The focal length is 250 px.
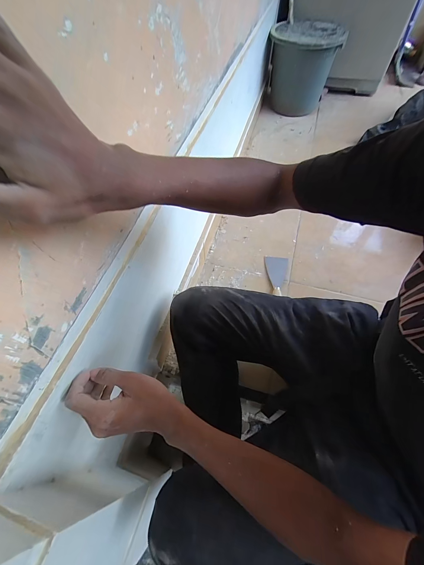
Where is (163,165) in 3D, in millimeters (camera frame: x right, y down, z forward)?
(-48, -116, 249)

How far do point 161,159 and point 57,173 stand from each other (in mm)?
111

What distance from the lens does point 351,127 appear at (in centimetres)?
122.0

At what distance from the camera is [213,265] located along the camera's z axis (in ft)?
2.509

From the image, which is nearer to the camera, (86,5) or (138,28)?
(86,5)

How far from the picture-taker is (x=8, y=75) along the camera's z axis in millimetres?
147

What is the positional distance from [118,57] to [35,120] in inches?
6.77

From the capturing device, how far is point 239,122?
1150 mm

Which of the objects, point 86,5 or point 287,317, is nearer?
point 86,5

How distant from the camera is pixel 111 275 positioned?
347 millimetres

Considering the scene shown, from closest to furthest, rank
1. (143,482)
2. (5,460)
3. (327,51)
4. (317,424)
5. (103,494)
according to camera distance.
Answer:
(5,460), (103,494), (317,424), (143,482), (327,51)

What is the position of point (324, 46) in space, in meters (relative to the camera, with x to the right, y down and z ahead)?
(0.444, -0.928, 0.991)

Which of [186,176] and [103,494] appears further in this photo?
[103,494]

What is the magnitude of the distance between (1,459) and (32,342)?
0.114m

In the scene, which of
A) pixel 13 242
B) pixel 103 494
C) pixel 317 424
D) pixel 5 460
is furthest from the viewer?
pixel 317 424

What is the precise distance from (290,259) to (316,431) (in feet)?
1.643

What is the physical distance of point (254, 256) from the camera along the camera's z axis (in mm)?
794

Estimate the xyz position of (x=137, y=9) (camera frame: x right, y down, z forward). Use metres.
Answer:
(-0.081, -0.297, 0.274)

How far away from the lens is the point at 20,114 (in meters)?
0.151

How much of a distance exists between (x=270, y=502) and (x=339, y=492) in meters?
0.113

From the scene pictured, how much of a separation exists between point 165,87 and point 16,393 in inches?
16.42

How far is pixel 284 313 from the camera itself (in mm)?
474

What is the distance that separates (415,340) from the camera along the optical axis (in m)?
0.267
